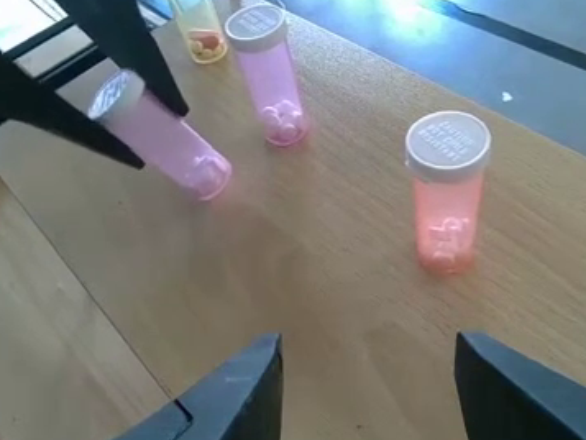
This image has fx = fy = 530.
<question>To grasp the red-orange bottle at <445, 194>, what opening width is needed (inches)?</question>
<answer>About 0.9 inches, judging by the image.</answer>
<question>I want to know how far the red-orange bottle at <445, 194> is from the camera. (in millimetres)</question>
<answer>Somewhere near 173 millimetres.</answer>
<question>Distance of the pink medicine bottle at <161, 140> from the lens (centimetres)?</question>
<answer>About 22.6 centimetres from the camera.</answer>
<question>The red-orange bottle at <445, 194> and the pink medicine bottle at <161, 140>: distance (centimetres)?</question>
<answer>~12.5 centimetres</answer>
